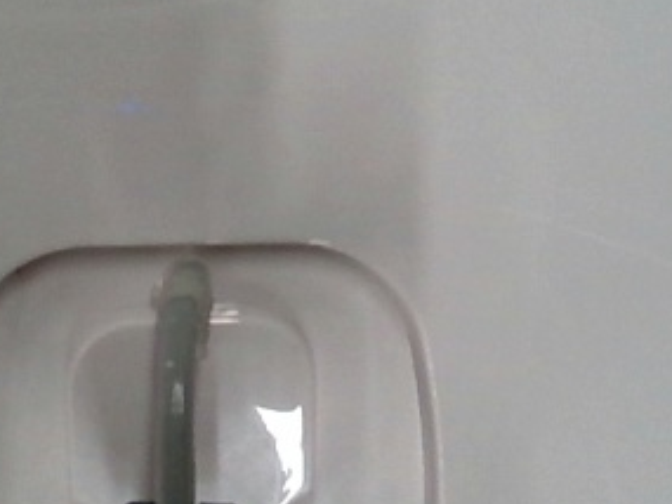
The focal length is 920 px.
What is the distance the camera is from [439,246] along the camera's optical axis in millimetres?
173

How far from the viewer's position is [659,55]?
0.173 meters

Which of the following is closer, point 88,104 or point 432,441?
point 88,104

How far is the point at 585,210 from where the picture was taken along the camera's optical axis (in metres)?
0.176

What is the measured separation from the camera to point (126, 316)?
16.6 cm

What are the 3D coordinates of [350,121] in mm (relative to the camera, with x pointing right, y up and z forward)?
(2, 23, 164)

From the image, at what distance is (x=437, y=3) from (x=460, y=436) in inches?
3.20

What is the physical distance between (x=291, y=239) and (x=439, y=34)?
45mm

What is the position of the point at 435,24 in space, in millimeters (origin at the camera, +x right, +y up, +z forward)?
(17, 40, 164)

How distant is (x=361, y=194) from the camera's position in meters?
0.168

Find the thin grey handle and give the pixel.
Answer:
[180, 375]

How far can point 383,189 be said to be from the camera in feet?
0.553

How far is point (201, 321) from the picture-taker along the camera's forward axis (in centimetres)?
16.4

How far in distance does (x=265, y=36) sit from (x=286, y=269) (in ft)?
0.140

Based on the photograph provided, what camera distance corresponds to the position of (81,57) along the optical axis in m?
0.155

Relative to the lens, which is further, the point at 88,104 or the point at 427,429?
the point at 427,429

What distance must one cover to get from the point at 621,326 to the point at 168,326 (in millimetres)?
86
